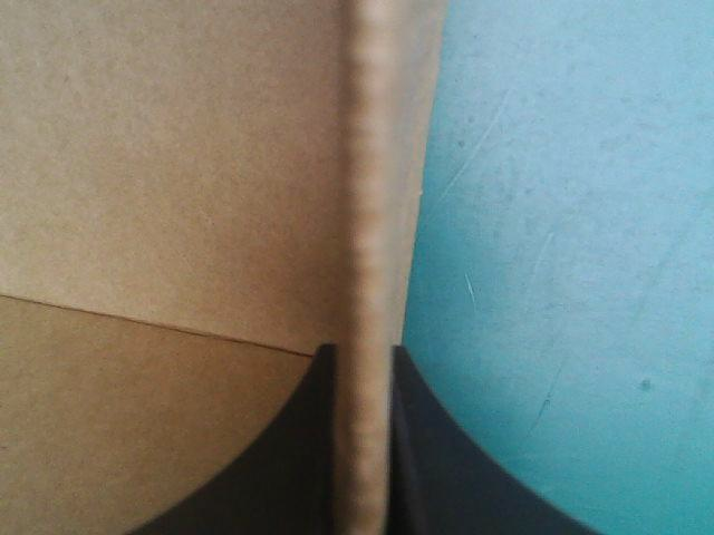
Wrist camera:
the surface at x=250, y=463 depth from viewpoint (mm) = 75
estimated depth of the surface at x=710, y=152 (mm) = 205
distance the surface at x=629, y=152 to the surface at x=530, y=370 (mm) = 92
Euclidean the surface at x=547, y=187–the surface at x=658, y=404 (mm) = 94
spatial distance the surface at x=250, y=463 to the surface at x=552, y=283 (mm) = 168
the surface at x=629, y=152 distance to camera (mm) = 208
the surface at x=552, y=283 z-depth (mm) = 215
